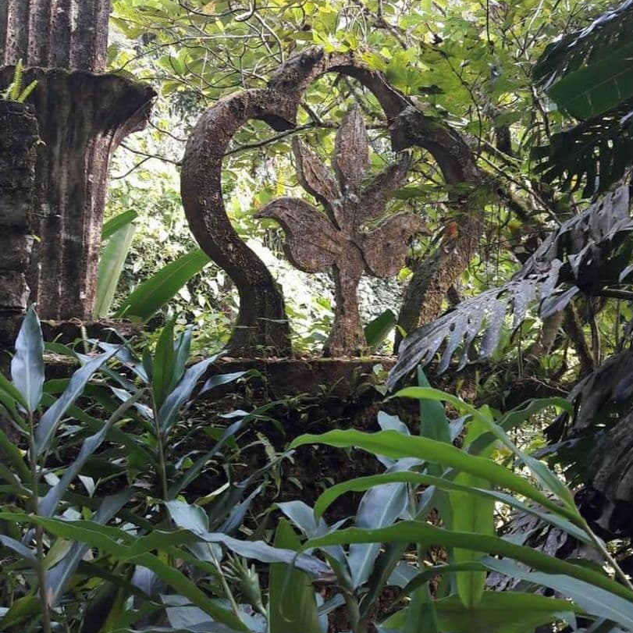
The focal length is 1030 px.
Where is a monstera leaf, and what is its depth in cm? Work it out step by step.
Position in the image: (525, 288)
Edge pixels: (389, 384), (631, 212)
Size in pixels = √((631 − 389)² + (384 − 212)²) = 297 px
Physical size ≈ 60.6 cm
Depth = focal length × physical size / size in pixels = 1030 × 60.6 / 297 = 210.2 cm
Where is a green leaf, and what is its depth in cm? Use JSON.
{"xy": [474, 545], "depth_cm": 130.7}
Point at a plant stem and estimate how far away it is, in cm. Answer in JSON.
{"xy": [41, 554], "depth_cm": 156.0}
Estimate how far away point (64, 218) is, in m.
2.610
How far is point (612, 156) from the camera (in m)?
2.340
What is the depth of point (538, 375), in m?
2.731
